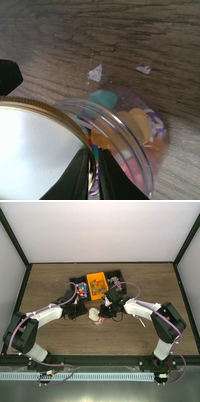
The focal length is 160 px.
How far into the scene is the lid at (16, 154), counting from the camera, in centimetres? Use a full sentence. Looking through the camera, the lid at (16, 154) is about 9.2 cm away.
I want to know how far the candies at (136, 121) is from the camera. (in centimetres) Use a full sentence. The distance between the lens and the candies at (136, 121) is 11.0 cm.
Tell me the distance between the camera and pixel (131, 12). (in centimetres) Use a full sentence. Along the camera's viewing axis, pixel (131, 12) is 11.7 cm out.
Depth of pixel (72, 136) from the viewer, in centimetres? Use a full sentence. The distance between the lens and pixel (72, 136) is 8.8 cm.
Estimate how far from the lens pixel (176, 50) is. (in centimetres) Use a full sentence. The distance from the camera to pixel (176, 50) is 10.7 cm.
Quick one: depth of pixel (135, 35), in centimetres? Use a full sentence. The depth of pixel (135, 35) is 11.9 cm.
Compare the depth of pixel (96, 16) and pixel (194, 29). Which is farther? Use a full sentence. Between pixel (96, 16) and pixel (194, 29), the greater distance from the camera belongs to pixel (96, 16).
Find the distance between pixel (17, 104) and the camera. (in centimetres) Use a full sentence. Judging by eye, pixel (17, 104) is 7.4 cm from the camera.
